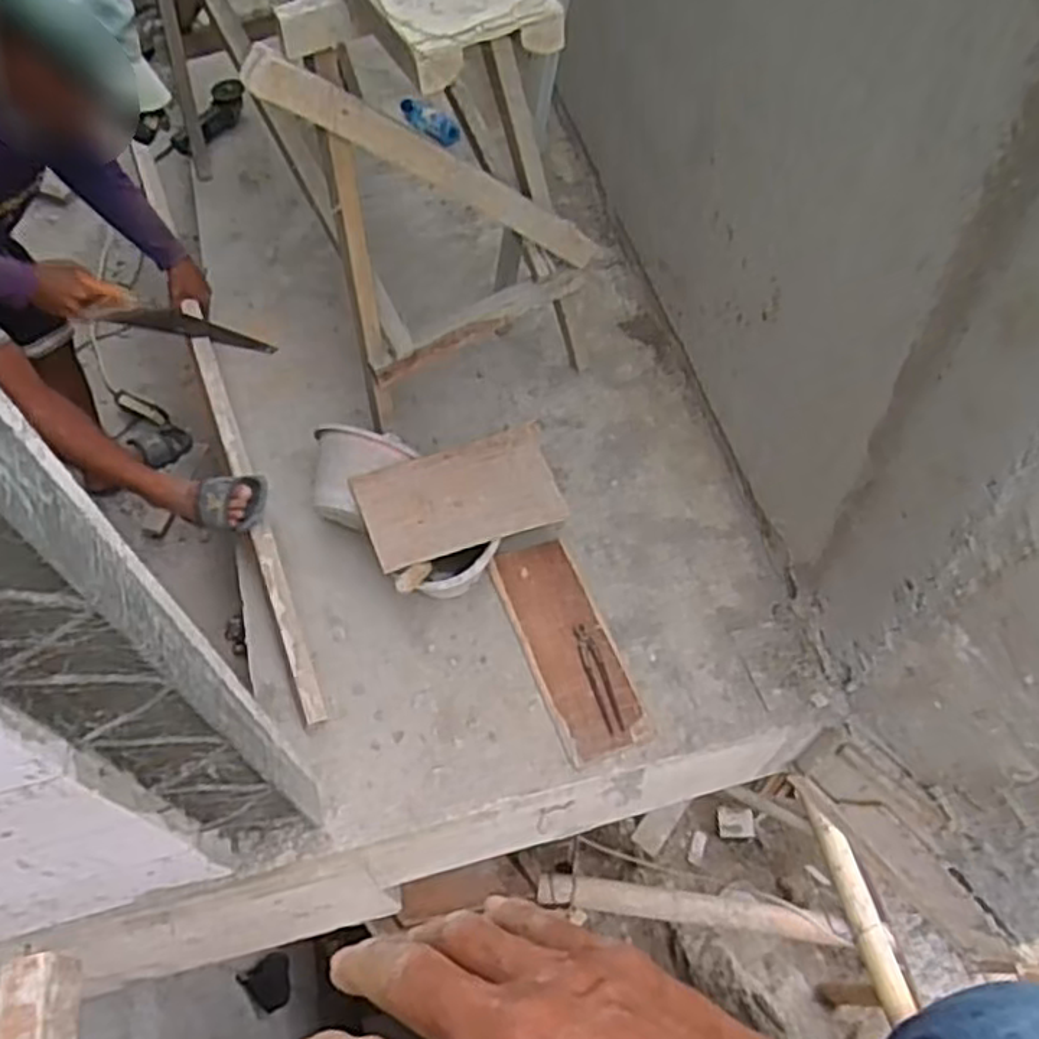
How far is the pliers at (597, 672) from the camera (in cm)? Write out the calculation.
Opposite edges: (578, 624), (621, 734)
Real span parallel to the image plane ≈ 22.5 cm
Apparent span = √((621 - 578)² + (734 - 624)²) = 118 px
Focal length ≈ 870 px
Distance = focal length × real span / apparent span = 870 × 22.5 / 118 = 165.9 cm
